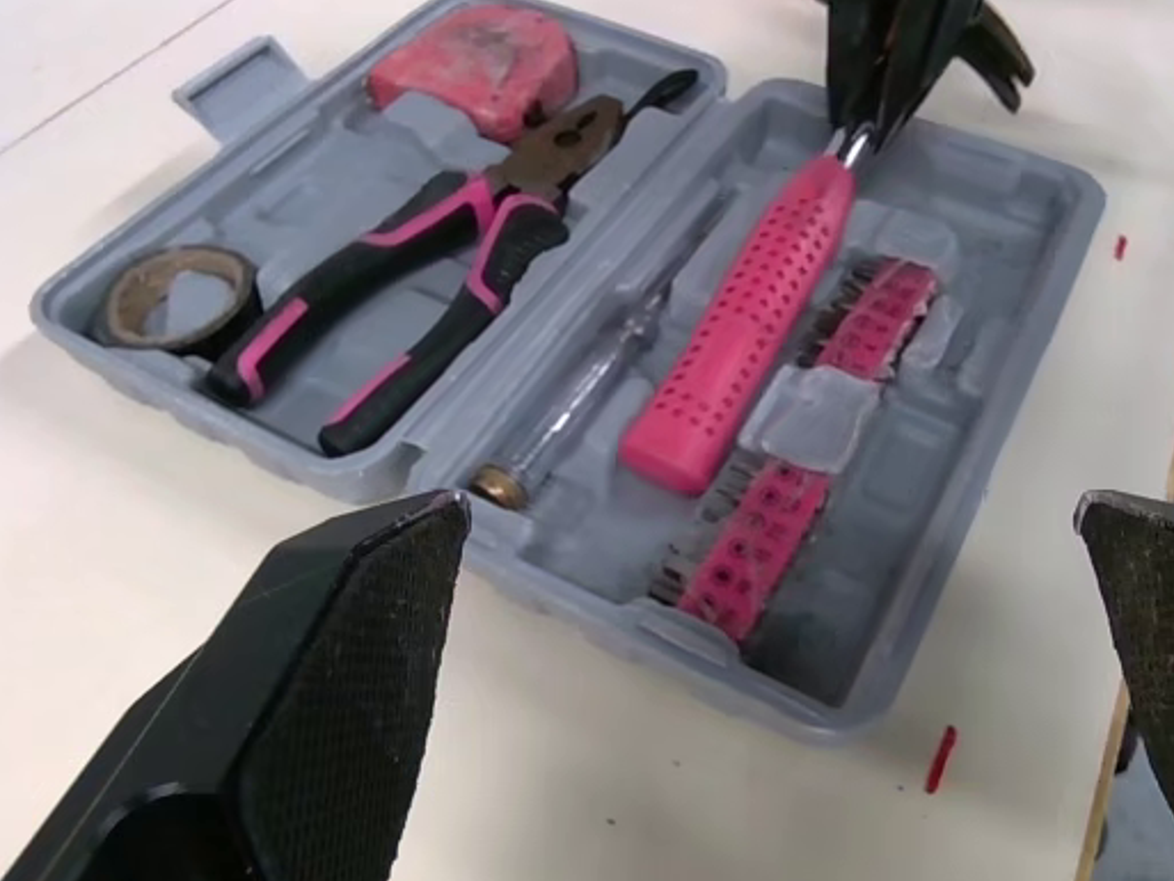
> Looking at the picture, what's the actual width of the tape roll? [centimetres] Just the number.
4.2
> Let me know the depth of the pliers at (511, 202). [centimetres] Just the number.
26.9
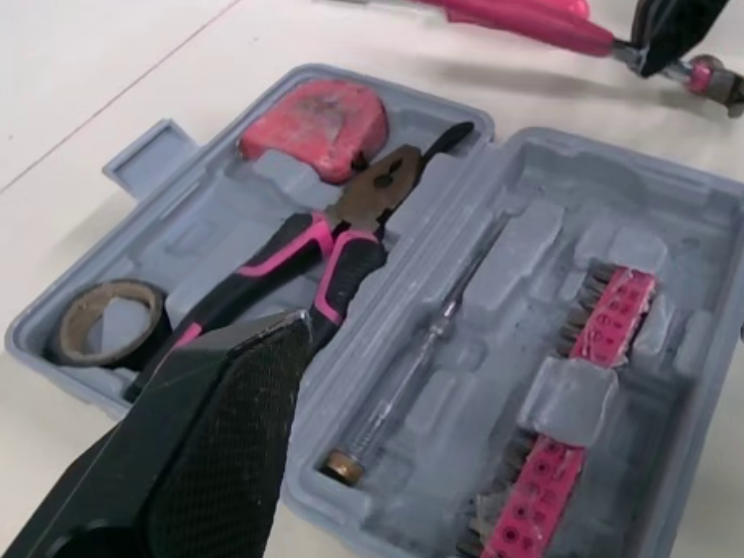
> Let me know the depth of the tool case. [centimetres] Just the number.
28.3
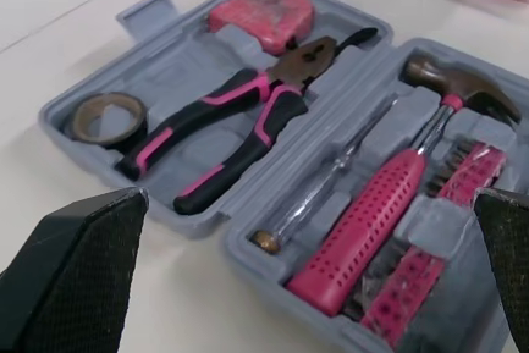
> Let me know the depth of the pliers. [centimetres] Just the number.
27.8
